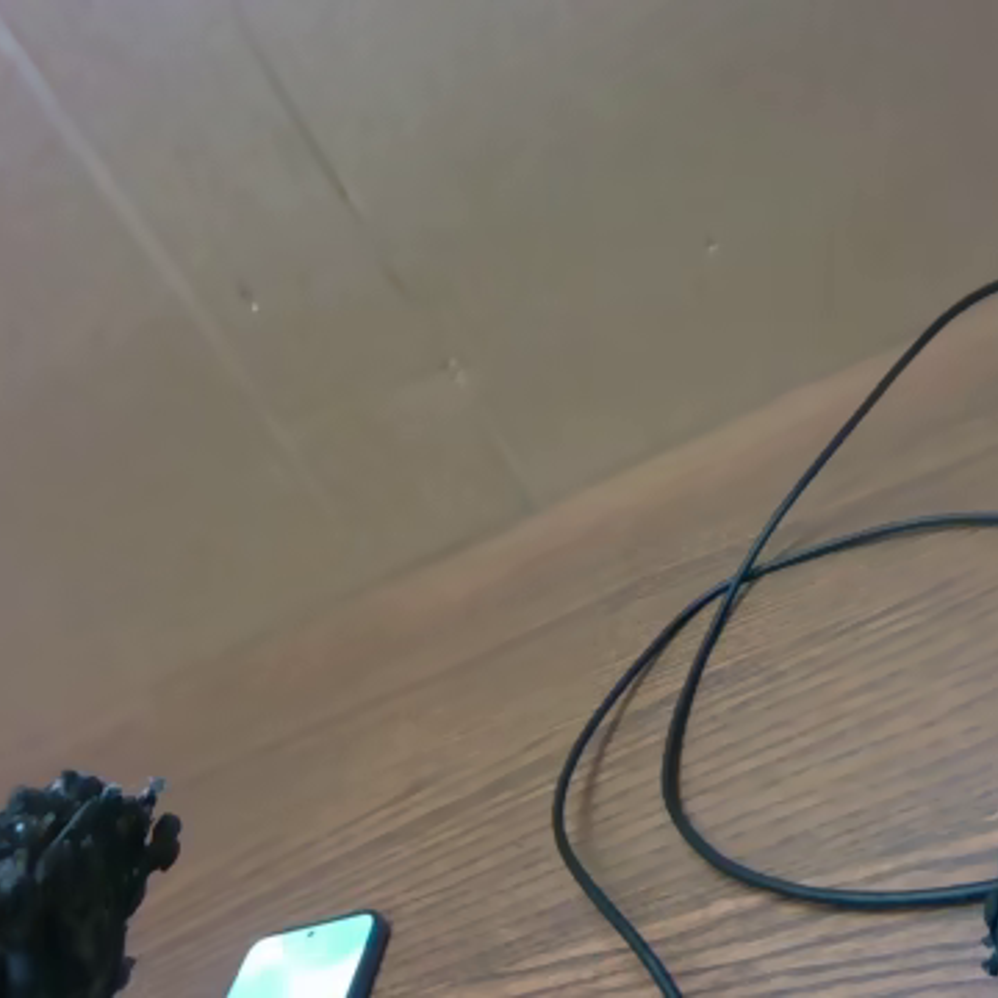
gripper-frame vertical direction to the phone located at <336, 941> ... Down.
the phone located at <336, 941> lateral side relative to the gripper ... Left.
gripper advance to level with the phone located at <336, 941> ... 19 cm.
